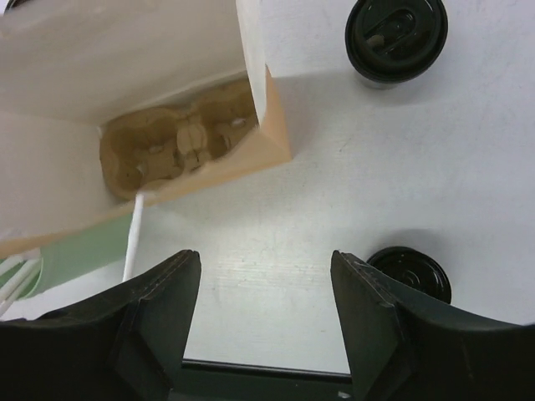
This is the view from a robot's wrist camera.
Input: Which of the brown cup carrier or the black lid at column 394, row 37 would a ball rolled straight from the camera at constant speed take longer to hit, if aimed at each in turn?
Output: The brown cup carrier.
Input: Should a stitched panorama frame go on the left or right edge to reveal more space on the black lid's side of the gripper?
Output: Right.
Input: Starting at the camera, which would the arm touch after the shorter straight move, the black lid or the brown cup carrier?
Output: The black lid.
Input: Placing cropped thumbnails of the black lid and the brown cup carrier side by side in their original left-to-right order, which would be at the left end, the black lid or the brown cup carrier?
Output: The brown cup carrier.
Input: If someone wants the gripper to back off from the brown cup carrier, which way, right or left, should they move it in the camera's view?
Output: Right.
